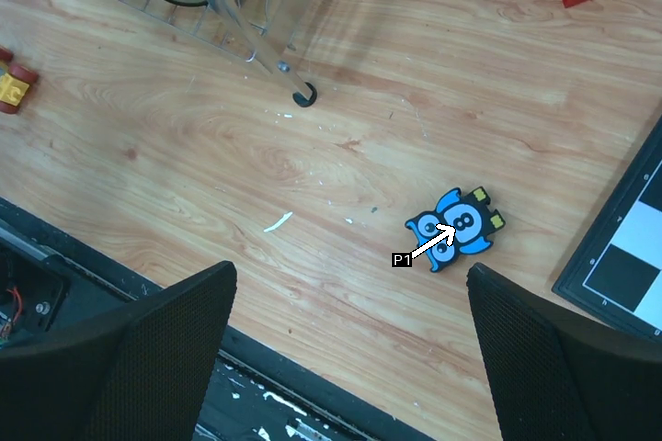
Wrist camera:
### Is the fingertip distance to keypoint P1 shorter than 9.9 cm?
nope

